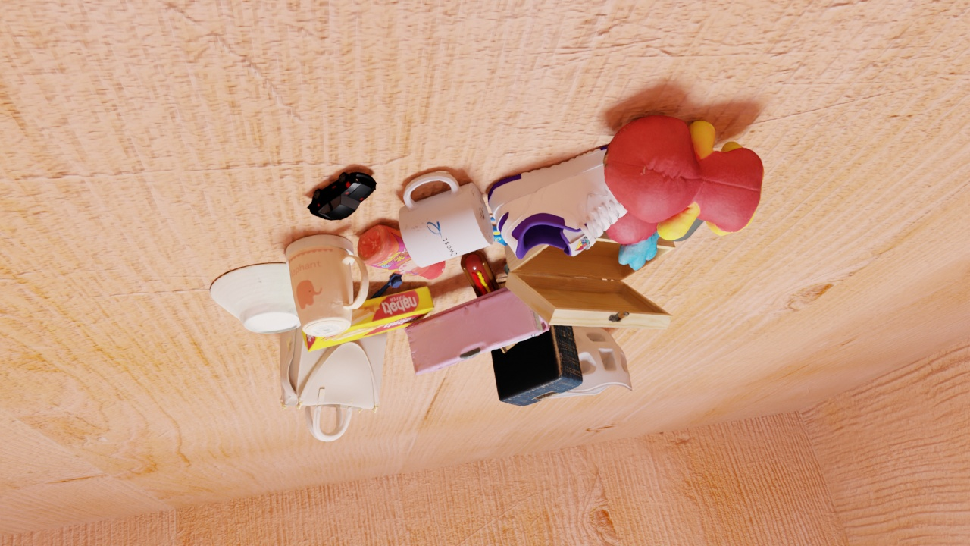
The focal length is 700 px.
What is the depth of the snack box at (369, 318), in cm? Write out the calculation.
Opposite edges: (304, 337), (433, 301)
Actual size: about 21.6 cm
Size in pixels = sqrt((433 - 304)^2 + (337 - 301)^2) = 134 px
Distance from the camera = focal length * actual size / size in pixels = 700 * 21.6 / 134 = 112.8 cm
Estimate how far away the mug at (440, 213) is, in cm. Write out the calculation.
Opposite edges: (399, 227), (487, 202)
Actual size: about 11.5 cm
Size in pixels = sqrt((487 - 399)^2 + (227 - 202)^2) = 91 px
Distance from the camera = focal length * actual size / size in pixels = 700 * 11.5 / 91 = 88.5 cm
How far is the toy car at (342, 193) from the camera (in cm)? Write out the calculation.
Opposite edges: (313, 214), (372, 177)
Actual size: about 8.4 cm
Size in pixels = sqrt((372 - 313)^2 + (214 - 177)^2) = 70 px
Distance from the camera = focal length * actual size / size in pixels = 700 * 8.4 / 70 = 84.0 cm
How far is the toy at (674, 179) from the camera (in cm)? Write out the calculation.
Opposite edges: (604, 176), (763, 176)
Actual size: about 19.0 cm
Size in pixels = 763 - 604 = 159 px
Distance from the camera = focal length * actual size / size in pixels = 700 * 19.0 / 159 = 83.6 cm
